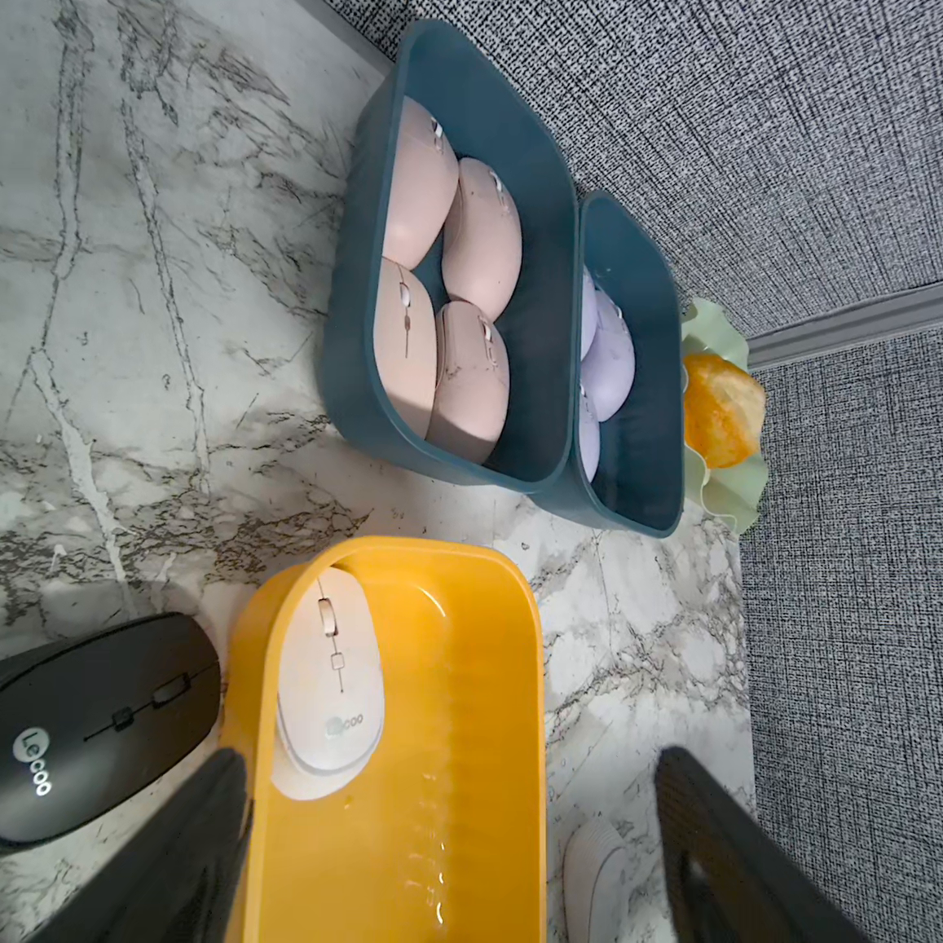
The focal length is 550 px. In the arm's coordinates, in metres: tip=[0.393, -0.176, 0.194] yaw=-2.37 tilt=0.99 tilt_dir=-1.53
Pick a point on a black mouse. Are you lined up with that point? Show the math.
Black mouse: pixel (62, 727)
Spot straight below the gripper: (146, 674)
Offset right in the image ≈ -0.025 m
Offset up in the image ≈ -0.012 m
Image right, in the arm's axes = (cos(yaw), sin(yaw)) = (cos(-2.37), sin(-2.37)) = (-0.717, -0.697)
Image up, in the arm's axes = (-sin(yaw), cos(yaw)) = (0.697, -0.717)
Move = offset right × image right + offset up × image up = -0.025 × (-0.717, -0.697) + (-0.012) × (0.697, -0.717) = (0.010, 0.026) m
Goal = tip + move = (0.393, -0.176) + (0.010, 0.026) = (0.403, -0.150) m
Distance to move = √(0.010² + 0.026²) = 0.028 m
Lined up (within 0.02 m)? 0.028 ≥ 0.02, so no
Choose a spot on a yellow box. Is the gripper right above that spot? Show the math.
Yellow box: pixel (410, 856)
Spot straight below the gripper: (146, 674)
Offset right in the image ≈ 0.151 m
Offset up in the image ≈ -0.106 m
Image right, in the arm's axes = (cos(yaw), sin(yaw)) = (cos(-2.37), sin(-2.37)) = (-0.717, -0.697)
Image up, in the arm's axes = (-sin(yaw), cos(yaw)) = (0.697, -0.717)
Move = offset right × image right + offset up × image up = 0.151 × (-0.717, -0.697) + (-0.106) × (0.697, -0.717) = (-0.182, -0.029) m
Goal = tip + move = (0.393, -0.176) + (-0.182, -0.029) = (0.211, -0.205) m
Distance to move = √((-0.182)² + (-0.029)²) = 0.184 m
Lined up (within 0.02 m)? 0.184 ≥ 0.02, so no
